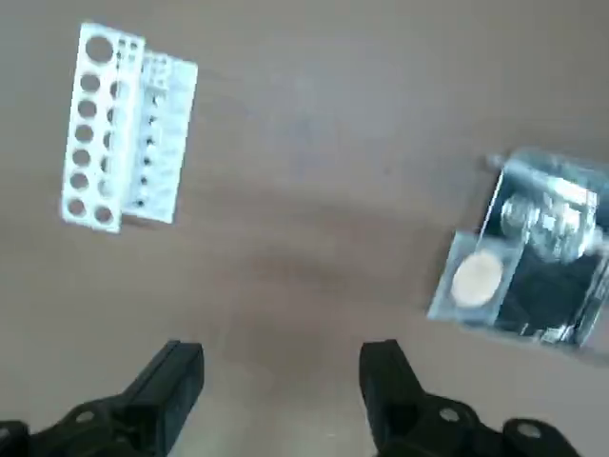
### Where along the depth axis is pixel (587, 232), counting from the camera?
51.8 centimeters

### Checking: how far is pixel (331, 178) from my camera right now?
51.4 centimeters

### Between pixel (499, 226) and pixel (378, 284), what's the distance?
18.9 centimeters

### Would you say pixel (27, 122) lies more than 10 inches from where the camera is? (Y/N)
Y

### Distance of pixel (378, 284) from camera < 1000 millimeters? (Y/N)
Y

